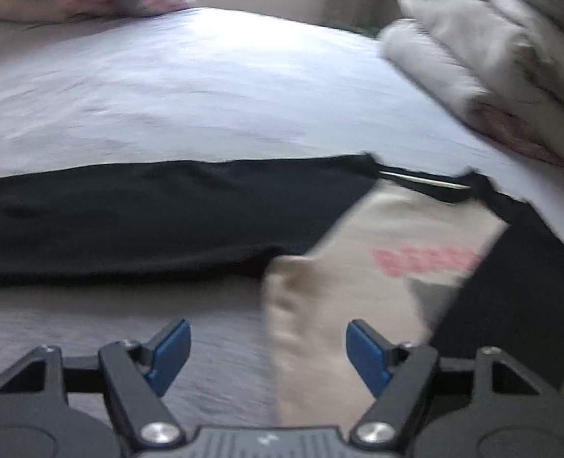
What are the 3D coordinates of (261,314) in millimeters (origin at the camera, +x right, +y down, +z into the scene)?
(-12, 49, 206)

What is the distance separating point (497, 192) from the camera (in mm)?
391

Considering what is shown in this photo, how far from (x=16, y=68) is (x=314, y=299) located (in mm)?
607

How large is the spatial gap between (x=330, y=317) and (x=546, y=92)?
2.244 feet

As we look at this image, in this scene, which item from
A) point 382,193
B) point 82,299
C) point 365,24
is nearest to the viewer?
point 82,299

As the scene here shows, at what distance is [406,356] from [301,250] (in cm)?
15.2

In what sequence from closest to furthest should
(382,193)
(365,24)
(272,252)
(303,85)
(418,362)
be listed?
(418,362), (272,252), (382,193), (303,85), (365,24)

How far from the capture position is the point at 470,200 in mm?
369

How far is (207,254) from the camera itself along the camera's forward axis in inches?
8.79

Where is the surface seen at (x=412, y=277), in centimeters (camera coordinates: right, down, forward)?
(9.6, 3.5, 25.7)

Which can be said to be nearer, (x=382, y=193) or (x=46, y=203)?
(x=46, y=203)

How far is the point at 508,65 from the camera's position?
521 millimetres

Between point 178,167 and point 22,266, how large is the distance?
0.153 m

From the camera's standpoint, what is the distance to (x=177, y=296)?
202 mm

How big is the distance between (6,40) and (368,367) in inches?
38.55

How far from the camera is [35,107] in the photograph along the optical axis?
0.350 m

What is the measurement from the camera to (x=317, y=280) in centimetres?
22.9

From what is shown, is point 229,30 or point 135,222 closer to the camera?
point 135,222

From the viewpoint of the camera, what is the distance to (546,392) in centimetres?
6.4

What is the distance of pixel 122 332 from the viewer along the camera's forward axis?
0.175m

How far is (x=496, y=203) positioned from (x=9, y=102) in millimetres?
608

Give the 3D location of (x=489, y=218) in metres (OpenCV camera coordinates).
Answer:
(0.225, -0.012, 0.353)

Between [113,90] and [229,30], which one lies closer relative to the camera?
[113,90]
